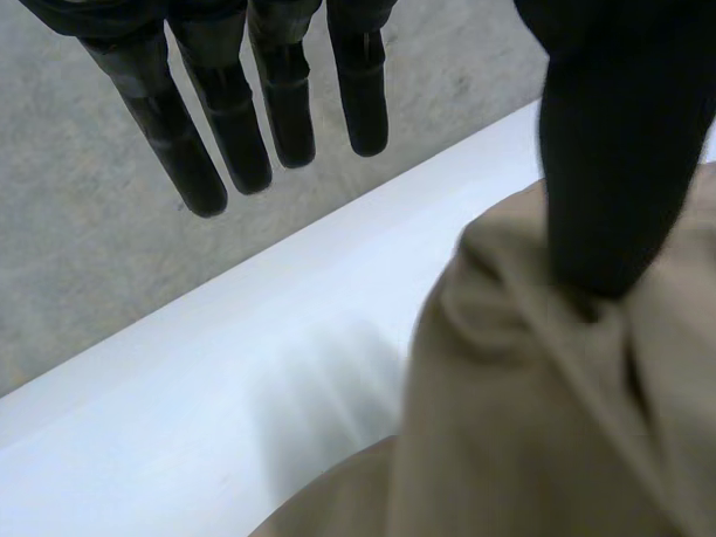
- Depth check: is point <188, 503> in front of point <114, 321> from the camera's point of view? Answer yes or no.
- yes
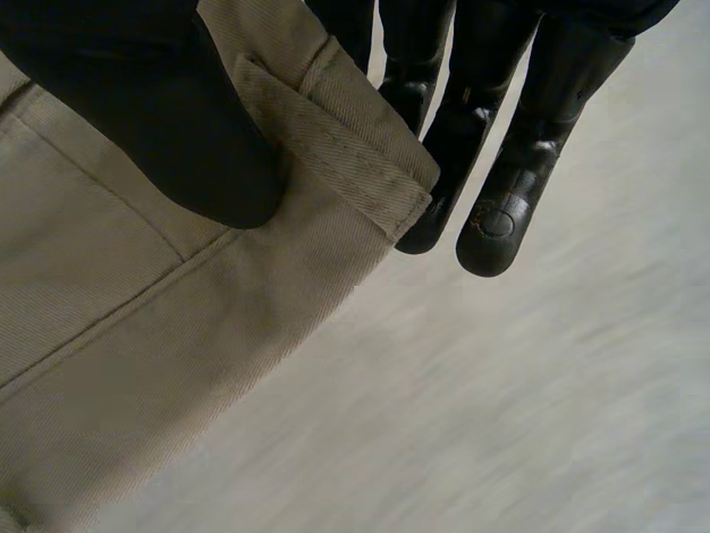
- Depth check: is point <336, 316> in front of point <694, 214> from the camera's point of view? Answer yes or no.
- yes
